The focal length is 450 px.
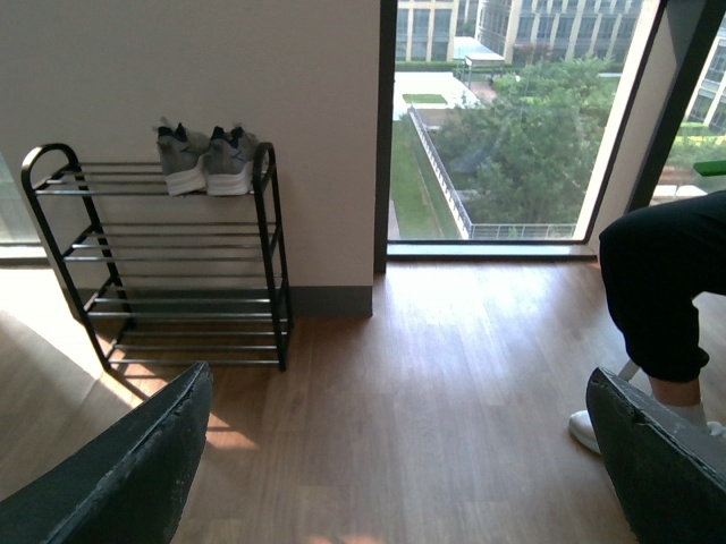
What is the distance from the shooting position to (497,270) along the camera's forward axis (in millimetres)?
1580

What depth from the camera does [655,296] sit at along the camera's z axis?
772 millimetres

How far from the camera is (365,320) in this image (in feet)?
4.39

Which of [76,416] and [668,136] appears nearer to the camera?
[76,416]

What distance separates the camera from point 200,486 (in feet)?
2.90

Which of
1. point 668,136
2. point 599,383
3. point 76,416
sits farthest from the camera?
point 668,136

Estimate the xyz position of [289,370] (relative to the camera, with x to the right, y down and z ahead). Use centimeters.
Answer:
(-18.8, 23.8, 115.9)

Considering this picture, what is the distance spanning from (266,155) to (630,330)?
832 millimetres

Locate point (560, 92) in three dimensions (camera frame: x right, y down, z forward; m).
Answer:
(0.585, -0.548, 1.327)

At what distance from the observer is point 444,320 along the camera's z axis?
1348mm

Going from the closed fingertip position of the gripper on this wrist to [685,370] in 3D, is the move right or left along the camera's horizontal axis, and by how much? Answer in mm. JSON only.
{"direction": "right", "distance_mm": 580}

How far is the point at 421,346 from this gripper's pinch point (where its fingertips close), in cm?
117.3

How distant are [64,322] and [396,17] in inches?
49.85

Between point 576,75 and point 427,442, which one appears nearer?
point 427,442

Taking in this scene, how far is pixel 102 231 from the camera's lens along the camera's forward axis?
3.883 feet

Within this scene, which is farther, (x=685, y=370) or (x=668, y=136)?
(x=668, y=136)

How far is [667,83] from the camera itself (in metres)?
1.31

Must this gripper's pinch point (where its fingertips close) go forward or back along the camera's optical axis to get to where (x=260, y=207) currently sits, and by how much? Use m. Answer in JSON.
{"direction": "forward", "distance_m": 0.859}

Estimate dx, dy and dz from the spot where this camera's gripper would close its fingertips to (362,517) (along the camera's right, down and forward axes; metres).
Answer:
(-0.010, 0.433, 0.751)

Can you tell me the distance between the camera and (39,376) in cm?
114.5

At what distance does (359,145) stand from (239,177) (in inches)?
11.60

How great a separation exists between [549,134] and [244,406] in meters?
1.18

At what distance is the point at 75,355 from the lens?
1.21 m

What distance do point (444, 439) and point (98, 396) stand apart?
835 millimetres

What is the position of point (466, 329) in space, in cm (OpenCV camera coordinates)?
(30.1, 15.1, 131.6)

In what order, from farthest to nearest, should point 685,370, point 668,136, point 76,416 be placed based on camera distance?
1. point 668,136
2. point 76,416
3. point 685,370

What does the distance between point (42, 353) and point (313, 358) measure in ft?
2.42
